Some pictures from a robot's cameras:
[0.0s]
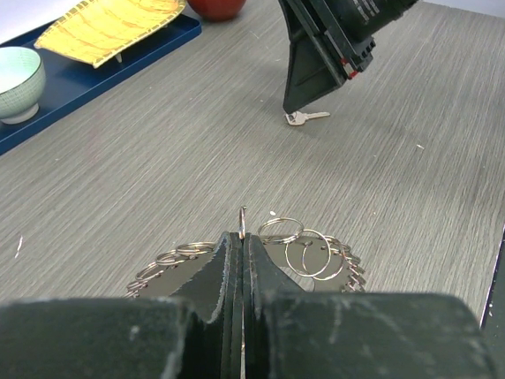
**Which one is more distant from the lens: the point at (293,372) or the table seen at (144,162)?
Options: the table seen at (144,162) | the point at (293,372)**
the table seen at (144,162)

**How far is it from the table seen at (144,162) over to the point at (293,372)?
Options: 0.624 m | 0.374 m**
0.374 m

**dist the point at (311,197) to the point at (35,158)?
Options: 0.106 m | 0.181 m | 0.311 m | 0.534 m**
0.311 m

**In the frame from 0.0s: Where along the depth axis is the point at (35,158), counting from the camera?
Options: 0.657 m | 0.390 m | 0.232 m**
0.390 m

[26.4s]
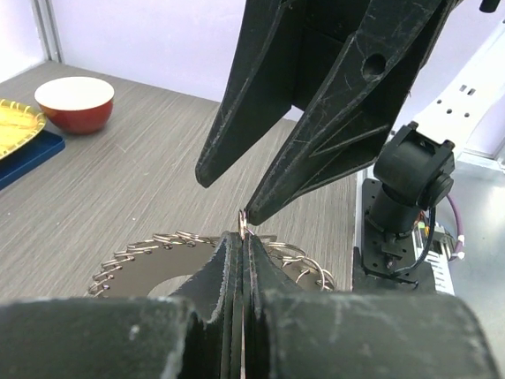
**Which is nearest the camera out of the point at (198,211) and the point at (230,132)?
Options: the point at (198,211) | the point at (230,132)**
the point at (230,132)

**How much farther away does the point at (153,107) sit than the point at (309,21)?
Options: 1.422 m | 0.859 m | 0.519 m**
0.519 m

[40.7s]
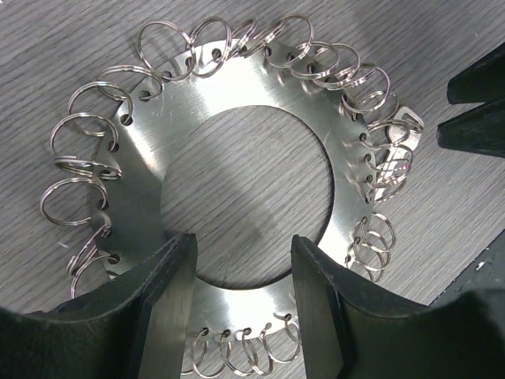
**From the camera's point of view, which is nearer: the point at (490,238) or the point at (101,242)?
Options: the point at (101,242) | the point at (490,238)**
the point at (101,242)

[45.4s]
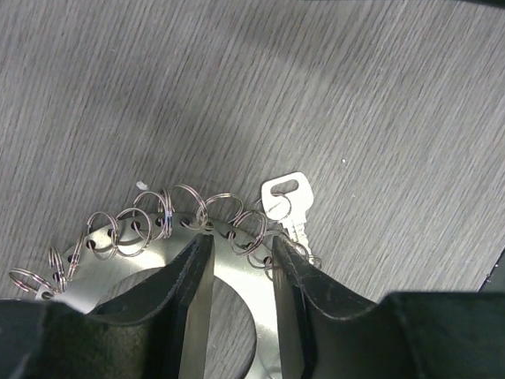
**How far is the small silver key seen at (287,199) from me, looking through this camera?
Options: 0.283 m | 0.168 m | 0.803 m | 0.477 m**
0.168 m

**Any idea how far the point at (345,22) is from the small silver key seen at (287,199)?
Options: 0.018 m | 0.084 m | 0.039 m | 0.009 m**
0.084 m

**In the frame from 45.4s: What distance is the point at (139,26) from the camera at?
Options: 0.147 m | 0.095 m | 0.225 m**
0.147 m

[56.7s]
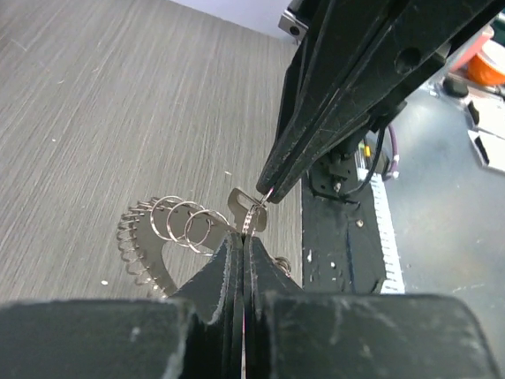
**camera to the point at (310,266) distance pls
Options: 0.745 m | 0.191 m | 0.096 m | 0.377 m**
0.377 m

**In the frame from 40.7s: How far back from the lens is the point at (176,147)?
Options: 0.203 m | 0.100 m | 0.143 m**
0.143 m

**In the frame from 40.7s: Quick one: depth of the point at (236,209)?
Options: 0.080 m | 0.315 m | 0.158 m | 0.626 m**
0.158 m

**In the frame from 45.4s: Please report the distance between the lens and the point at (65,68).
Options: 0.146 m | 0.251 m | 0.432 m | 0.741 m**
0.146 m

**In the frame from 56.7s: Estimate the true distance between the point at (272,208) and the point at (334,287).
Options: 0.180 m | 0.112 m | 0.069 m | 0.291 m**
0.112 m

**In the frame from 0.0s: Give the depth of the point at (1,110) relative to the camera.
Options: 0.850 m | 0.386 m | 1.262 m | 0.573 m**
0.386 m

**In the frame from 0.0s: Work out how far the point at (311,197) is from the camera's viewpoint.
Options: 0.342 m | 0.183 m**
0.342 m

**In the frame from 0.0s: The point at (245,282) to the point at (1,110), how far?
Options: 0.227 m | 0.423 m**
0.423 m

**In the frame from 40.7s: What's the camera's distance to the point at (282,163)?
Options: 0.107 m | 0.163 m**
0.163 m

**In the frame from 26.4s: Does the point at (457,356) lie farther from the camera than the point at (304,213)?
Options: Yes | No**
No

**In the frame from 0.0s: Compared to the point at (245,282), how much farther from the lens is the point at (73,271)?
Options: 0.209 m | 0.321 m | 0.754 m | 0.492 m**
0.209 m

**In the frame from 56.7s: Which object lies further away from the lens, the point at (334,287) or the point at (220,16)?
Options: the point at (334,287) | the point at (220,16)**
the point at (220,16)

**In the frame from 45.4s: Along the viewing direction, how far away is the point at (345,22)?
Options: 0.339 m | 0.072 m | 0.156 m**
0.156 m

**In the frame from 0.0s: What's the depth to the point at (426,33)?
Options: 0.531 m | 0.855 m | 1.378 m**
0.531 m

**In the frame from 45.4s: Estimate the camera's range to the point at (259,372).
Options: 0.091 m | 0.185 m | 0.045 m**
0.185 m

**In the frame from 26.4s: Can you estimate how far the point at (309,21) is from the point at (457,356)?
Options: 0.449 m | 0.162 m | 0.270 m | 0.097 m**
0.162 m

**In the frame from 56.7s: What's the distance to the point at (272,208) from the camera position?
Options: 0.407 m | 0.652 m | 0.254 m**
0.407 m

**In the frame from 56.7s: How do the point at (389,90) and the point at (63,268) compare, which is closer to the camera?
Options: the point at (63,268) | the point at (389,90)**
the point at (389,90)

